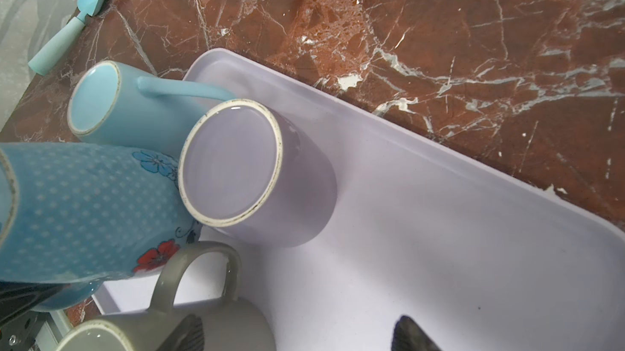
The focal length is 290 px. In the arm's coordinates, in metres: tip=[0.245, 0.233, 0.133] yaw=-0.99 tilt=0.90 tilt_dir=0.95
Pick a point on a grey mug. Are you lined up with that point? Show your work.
Grey mug: pixel (239, 344)
Going straight down, the gripper lands at: (363, 302)
Error right in the image ≈ -0.073 m
Error up in the image ≈ -0.022 m
Image right, in the arm's axes = (cos(yaw), sin(yaw)) = (cos(-0.99), sin(-0.99)) = (0.549, -0.836)
Image up, in the arm's axes = (-sin(yaw), cos(yaw)) = (0.836, 0.549)
Move = error right × image right + error up × image up = -0.073 × (0.549, -0.836) + (-0.022) × (0.836, 0.549) = (-0.058, 0.049) m
Target = tip + move = (0.245, 0.233) + (-0.058, 0.049) = (0.187, 0.282) m
Length of the move = √((-0.058)² + 0.049²) = 0.076 m
Lined up (within 0.02 m)? 0.076 ≥ 0.02, so no
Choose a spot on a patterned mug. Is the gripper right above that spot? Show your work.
Patterned mug: pixel (80, 212)
Going straight down, the gripper lands at: (363, 302)
Error right in the image ≈ -0.104 m
Error up in the image ≈ 0.043 m
Image right, in the arm's axes = (cos(yaw), sin(yaw)) = (cos(-0.99), sin(-0.99)) = (0.549, -0.836)
Image up, in the arm's axes = (-sin(yaw), cos(yaw)) = (0.836, 0.549)
Move = error right × image right + error up × image up = -0.104 × (0.549, -0.836) + 0.043 × (0.836, 0.549) = (-0.021, 0.111) m
Target = tip + move = (0.245, 0.233) + (-0.021, 0.111) = (0.224, 0.344) m
Length of the move = √((-0.021)² + 0.111²) = 0.113 m
Lined up (within 0.02 m)? 0.113 ≥ 0.02, so no
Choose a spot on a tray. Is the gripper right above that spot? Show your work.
Tray: pixel (559, 243)
Going straight down, the gripper lands at: (363, 302)
Error right in the image ≈ 0.115 m
Error up in the image ≈ 0.032 m
Image right, in the arm's axes = (cos(yaw), sin(yaw)) = (cos(-0.99), sin(-0.99)) = (0.549, -0.836)
Image up, in the arm's axes = (-sin(yaw), cos(yaw)) = (0.836, 0.549)
Move = error right × image right + error up × image up = 0.115 × (0.549, -0.836) + 0.032 × (0.836, 0.549) = (0.090, -0.079) m
Target = tip + move = (0.245, 0.233) + (0.090, -0.079) = (0.335, 0.154) m
Length of the move = √(0.090² + (-0.079)²) = 0.120 m
Lined up (within 0.02 m)? 0.120 ≥ 0.02, so no
